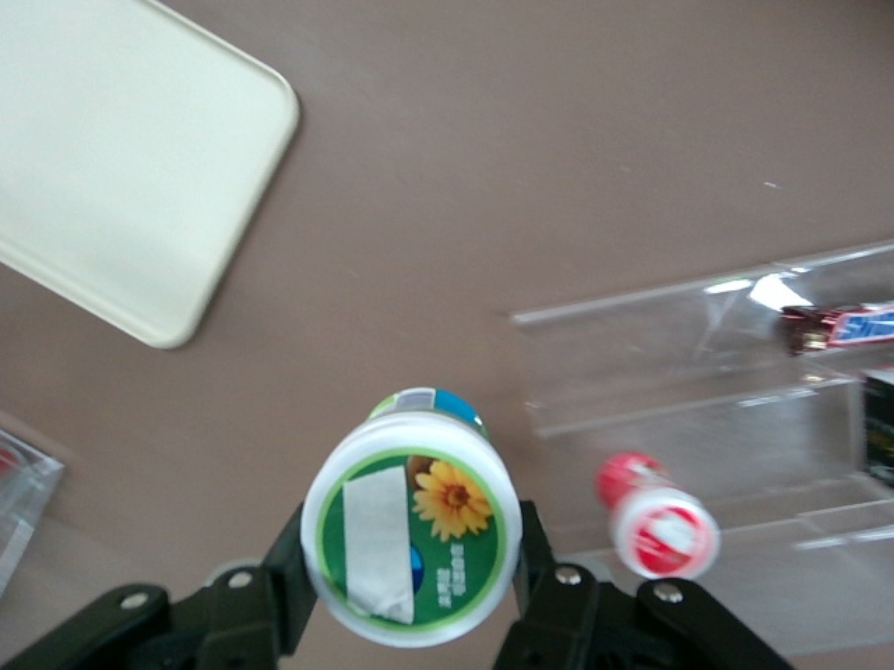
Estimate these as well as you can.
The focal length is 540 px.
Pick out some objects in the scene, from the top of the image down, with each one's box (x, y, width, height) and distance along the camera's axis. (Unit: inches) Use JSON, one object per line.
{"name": "white tray", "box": [0, 0, 299, 348], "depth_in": 18.4}
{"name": "clear plastic tray", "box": [514, 243, 380, 412], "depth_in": 18.6}
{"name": "clear plastic tray", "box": [0, 430, 63, 165], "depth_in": 19.9}
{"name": "red white bottle", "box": [594, 452, 127, 127], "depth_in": 12.4}

